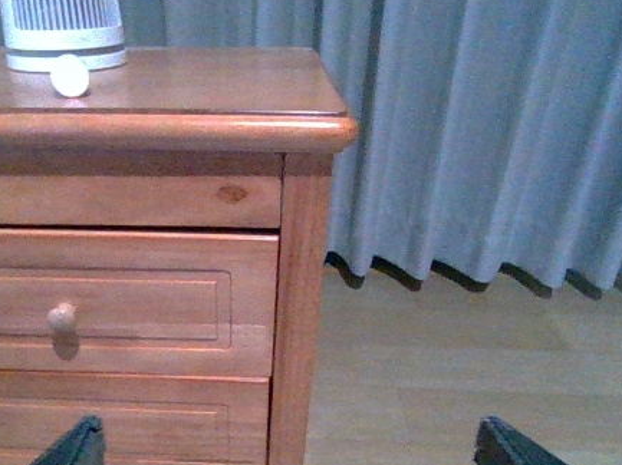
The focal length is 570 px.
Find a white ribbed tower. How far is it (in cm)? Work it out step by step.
Location: (59, 2)
Endpoints: (1, 19), (118, 5)
Span in pixels = sqrt((118 - 1)**2 + (19 - 5)**2) = 118 px
Real span ~ 12.2 cm
Depth = focal length * real span / span in pixels = 570 * 12.2 / 118 = 58.9 cm
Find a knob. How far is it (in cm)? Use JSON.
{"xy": [62, 317], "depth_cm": 52.2}
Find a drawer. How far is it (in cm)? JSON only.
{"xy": [168, 303], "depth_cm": 52.4}
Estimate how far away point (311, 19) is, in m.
0.973
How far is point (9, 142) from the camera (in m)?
0.442
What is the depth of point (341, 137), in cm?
42.6
